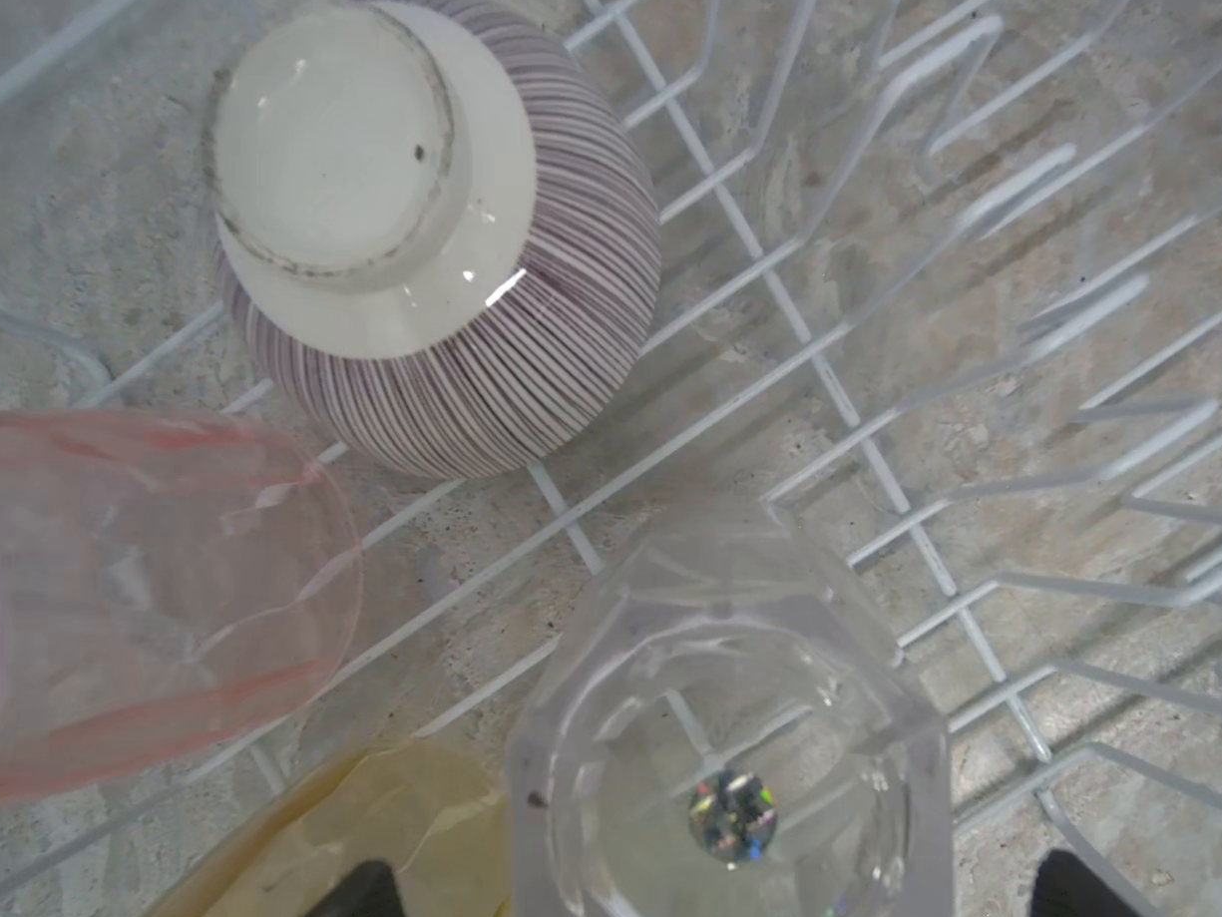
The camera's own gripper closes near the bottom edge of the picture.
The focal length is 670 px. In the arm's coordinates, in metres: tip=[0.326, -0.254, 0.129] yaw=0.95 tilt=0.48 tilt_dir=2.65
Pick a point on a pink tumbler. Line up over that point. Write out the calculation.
Pink tumbler: at (56, 594)
Spot straight below the gripper: (699, 883)
Offset right in the picture ≈ -0.108 m
Offset up in the picture ≈ 0.039 m
Picture right, in the arm's axes = (cos(yaw), sin(yaw)) = (cos(0.95), sin(0.95)) = (0.582, 0.813)
Picture up, in the arm's axes = (-sin(yaw), cos(yaw)) = (-0.813, 0.582)
Move = offset right * picture right + offset up * picture up = -0.108 * (0.582, 0.813) + 0.039 * (-0.813, 0.582) = (-0.095, -0.065) m
Goal = tip + move = (0.326, -0.254) + (-0.095, -0.065) = (0.231, -0.319) m
Distance to move = sqrt((-0.095)^2 + (-0.065)^2) = 0.115 m
Already lined up (within 0.02 m)? 0.115 >= 0.02, so no
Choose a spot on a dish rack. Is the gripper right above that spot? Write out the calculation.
Dish rack: at (914, 75)
Spot straight below the gripper: (699, 883)
Offset right in the picture ≈ 0.061 m
Offset up in the picture ≈ 0.175 m
Picture right, in the arm's axes = (cos(yaw), sin(yaw)) = (cos(0.95), sin(0.95)) = (0.582, 0.813)
Picture up, in the arm's axes = (-sin(yaw), cos(yaw)) = (-0.813, 0.582)
Move = offset right * picture right + offset up * picture up = 0.061 * (0.582, 0.813) + 0.175 * (-0.813, 0.582) = (-0.107, 0.151) m
Goal = tip + move = (0.326, -0.254) + (-0.107, 0.151) = (0.219, -0.103) m
Distance to move = sqrt((-0.107)^2 + 0.151^2) = 0.185 m
Lined up (within 0.02 m)? 0.185 >= 0.02, so no
